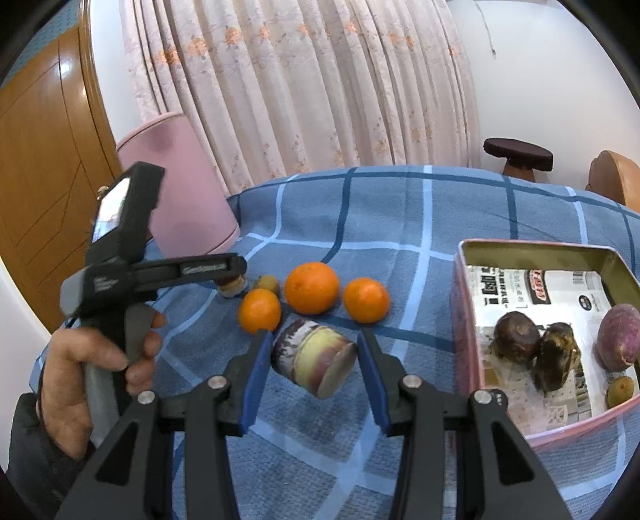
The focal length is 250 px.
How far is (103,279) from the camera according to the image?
0.103 metres

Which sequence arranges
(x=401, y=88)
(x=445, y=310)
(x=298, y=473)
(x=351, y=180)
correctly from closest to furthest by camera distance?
(x=298, y=473)
(x=445, y=310)
(x=351, y=180)
(x=401, y=88)

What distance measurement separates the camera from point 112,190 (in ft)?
0.465

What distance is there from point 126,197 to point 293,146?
3.355ft

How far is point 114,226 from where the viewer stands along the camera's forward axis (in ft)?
0.393

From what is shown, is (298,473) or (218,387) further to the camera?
(298,473)

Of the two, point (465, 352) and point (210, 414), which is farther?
point (465, 352)

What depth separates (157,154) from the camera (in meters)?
0.244

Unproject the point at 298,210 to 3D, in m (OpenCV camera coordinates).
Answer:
(-0.020, -0.088, 0.333)

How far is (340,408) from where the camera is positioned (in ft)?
0.445

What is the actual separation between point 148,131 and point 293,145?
34.71 inches

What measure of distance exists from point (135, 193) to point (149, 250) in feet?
1.136

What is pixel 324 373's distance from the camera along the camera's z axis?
0.100 m

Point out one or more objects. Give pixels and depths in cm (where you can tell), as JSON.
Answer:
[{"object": "dark round stool", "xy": [518, 154]}, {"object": "blue checked cloth", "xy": [400, 208], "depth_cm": 26.8}, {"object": "wooden door", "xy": [44, 168]}, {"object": "pink lampshade", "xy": [176, 184], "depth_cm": 27.7}]

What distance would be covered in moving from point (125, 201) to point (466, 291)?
0.227 m

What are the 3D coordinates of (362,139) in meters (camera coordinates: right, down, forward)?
(0.271, -0.726, 1.165)

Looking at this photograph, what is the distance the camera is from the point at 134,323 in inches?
5.34

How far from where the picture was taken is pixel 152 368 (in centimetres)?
14.8
